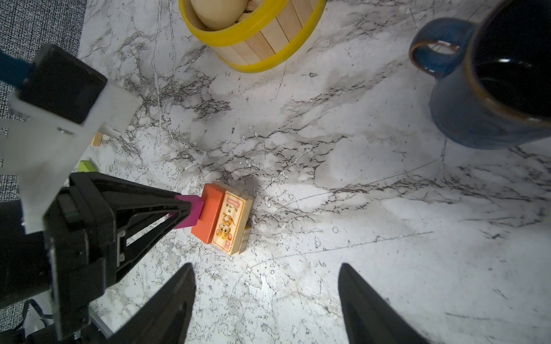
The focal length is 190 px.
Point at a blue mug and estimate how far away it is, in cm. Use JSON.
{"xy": [490, 97], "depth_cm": 8.8}
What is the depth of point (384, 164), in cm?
17.3
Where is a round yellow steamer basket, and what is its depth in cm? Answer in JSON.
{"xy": [261, 41], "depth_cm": 19.7}
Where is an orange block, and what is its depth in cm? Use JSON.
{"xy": [213, 192], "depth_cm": 22.4}
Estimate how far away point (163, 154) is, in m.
0.317
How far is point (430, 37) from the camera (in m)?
0.110
